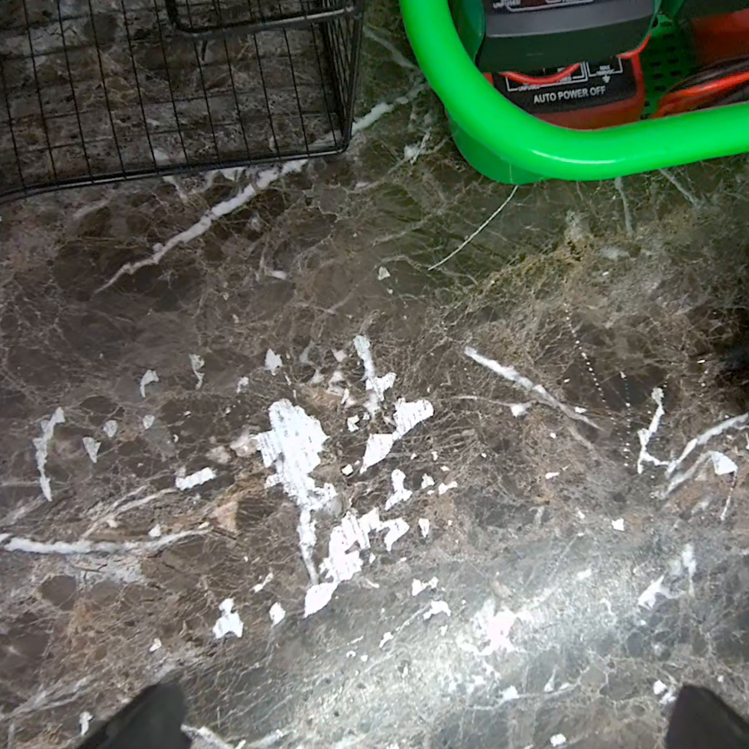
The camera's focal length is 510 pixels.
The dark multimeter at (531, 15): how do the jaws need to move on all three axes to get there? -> 4.0 cm to the right, 12.9 cm up, 17.3 cm forward.
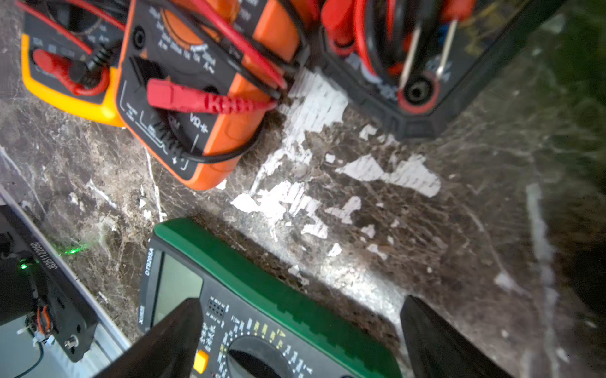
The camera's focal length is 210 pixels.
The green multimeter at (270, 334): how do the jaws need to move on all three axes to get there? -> 1.7 cm to the left, 2.9 cm down, 0.7 cm forward.
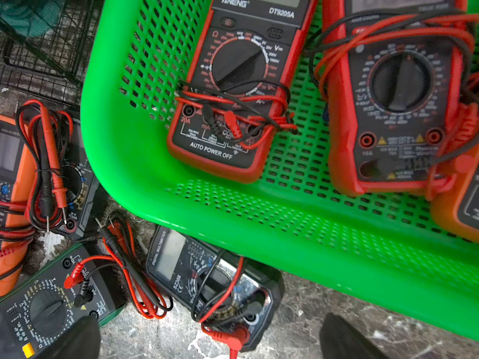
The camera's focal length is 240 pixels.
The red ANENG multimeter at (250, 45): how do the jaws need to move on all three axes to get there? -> 3.2 cm to the right, 10.4 cm up, 16.1 cm forward.
